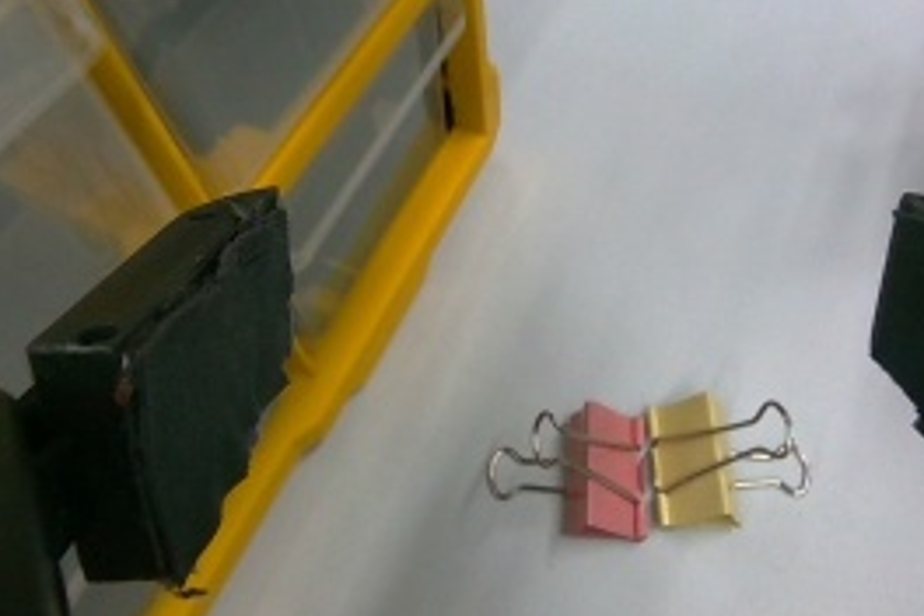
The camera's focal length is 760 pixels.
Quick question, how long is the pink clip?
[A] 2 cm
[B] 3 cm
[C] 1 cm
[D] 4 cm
[D] 4 cm
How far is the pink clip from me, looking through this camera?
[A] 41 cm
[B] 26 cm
[B] 26 cm
